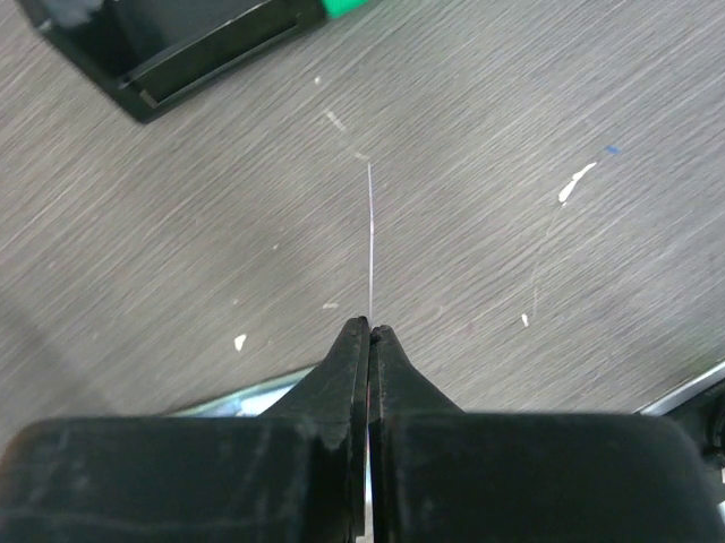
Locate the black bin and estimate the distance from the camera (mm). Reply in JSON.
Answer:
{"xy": [189, 45], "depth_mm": 250}

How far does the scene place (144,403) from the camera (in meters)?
0.34

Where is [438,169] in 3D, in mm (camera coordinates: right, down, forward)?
(46, -62, 296)

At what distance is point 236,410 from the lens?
0.33m

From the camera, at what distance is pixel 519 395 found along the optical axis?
318 mm

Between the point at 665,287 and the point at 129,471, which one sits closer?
the point at 129,471

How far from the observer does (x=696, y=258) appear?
0.29 m

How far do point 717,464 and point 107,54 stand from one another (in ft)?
1.44

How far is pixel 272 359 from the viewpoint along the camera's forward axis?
324 mm

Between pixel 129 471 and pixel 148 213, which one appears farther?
pixel 148 213

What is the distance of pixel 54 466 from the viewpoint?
1.29 inches

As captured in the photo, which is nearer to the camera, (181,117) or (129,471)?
(129,471)

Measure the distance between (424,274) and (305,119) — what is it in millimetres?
119

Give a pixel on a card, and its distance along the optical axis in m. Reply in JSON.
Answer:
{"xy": [370, 238], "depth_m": 0.306}

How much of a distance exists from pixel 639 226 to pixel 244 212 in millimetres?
244

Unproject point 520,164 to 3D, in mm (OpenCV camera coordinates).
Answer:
(95, -65, 292)

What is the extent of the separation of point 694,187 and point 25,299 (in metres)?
0.43

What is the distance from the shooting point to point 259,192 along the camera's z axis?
1.001ft

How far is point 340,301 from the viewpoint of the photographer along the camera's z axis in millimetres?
314
